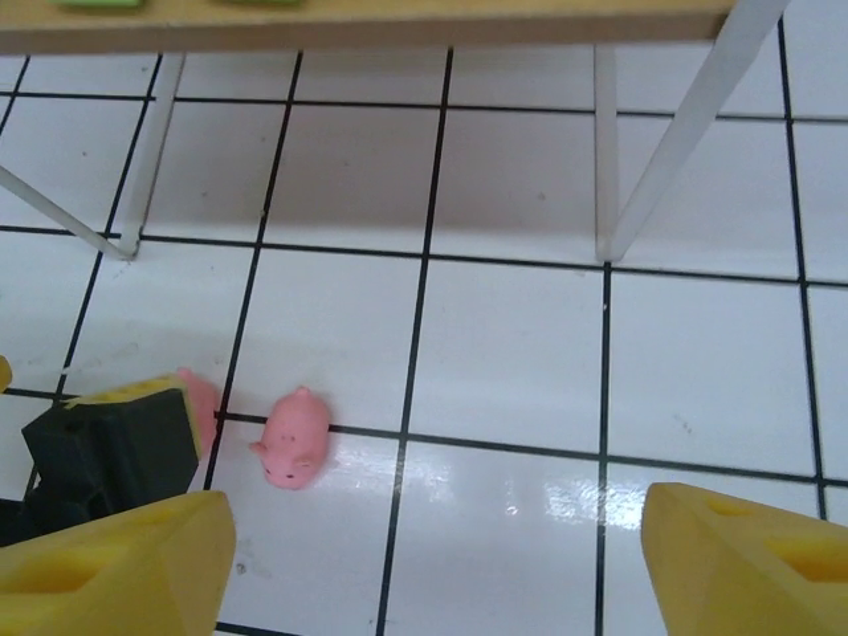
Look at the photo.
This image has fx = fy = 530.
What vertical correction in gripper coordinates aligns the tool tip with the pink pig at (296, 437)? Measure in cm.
down by 8.8cm

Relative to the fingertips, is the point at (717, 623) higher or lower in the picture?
lower

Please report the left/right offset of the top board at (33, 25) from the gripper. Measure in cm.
left by 11.8cm

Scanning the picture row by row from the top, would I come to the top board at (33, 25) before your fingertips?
yes

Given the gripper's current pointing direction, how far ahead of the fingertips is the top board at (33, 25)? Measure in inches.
approx. 4.3in

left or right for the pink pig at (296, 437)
left

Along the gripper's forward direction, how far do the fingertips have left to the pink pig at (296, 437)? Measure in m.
approx. 0.131m

